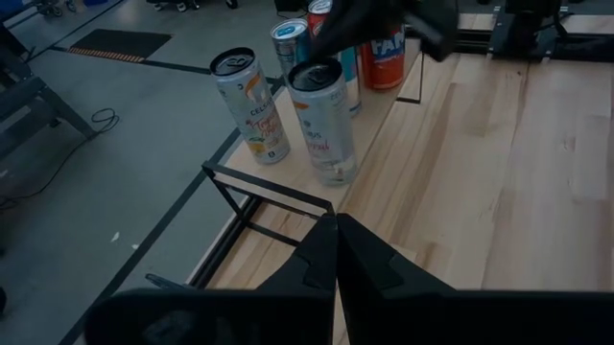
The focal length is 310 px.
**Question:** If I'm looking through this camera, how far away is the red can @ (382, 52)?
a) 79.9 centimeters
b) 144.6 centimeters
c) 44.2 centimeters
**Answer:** c

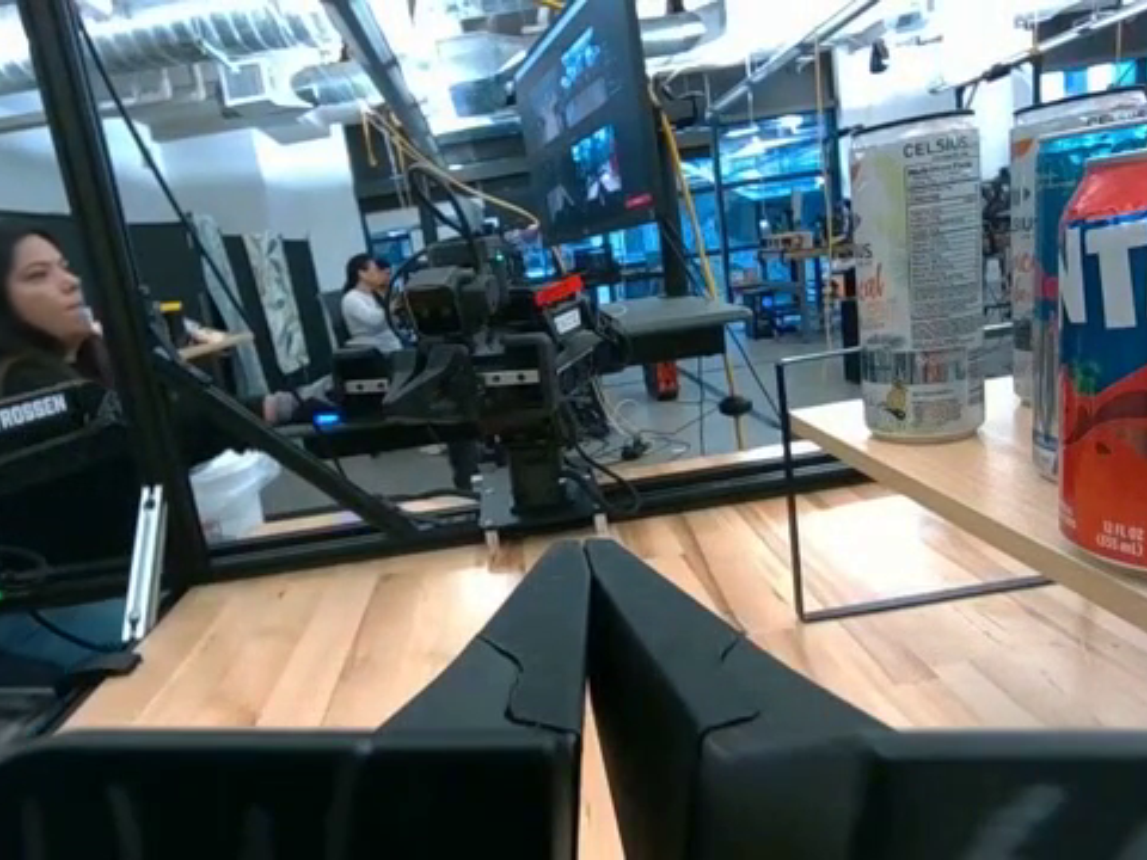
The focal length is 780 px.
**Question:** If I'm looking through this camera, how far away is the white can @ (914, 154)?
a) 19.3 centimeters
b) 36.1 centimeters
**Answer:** b

